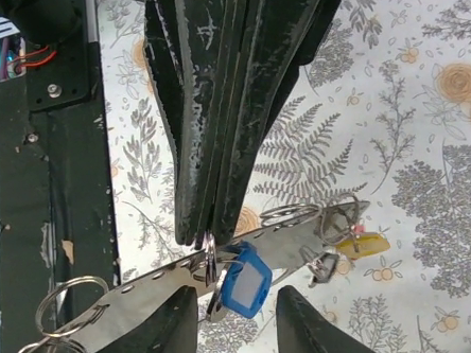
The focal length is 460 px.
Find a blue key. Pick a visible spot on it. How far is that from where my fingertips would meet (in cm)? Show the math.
Where the fingertips would meet: pixel (236, 296), depth ≈ 14.9 cm
Blue key: pixel (248, 279), depth ≈ 14.7 cm
Ahead = object depth - fingertip depth = 14.7 - 14.9 = -0.2 cm
Right of the fingertips ≈ 0.4 cm
Down from the fingertips ≈ -0.6 cm
Distance = √(ahead² + right² + down²) = √((-0.2)² + 0.4² + (-0.6)²) = 0.7 cm
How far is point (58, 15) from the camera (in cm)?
46.7
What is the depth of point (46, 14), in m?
0.456
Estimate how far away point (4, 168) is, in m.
0.470
